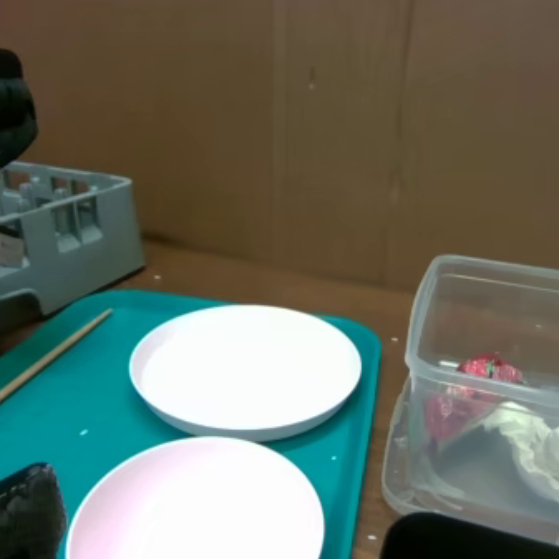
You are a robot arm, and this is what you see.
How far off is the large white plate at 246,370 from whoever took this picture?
Around 45.2 cm.
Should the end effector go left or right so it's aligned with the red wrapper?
That's right.
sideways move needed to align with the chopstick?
About 22.5 cm left, I think.
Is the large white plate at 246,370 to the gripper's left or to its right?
From what I can see, left.
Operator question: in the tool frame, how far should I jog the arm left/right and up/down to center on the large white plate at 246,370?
Move 6.1 cm left and 17.3 cm down.
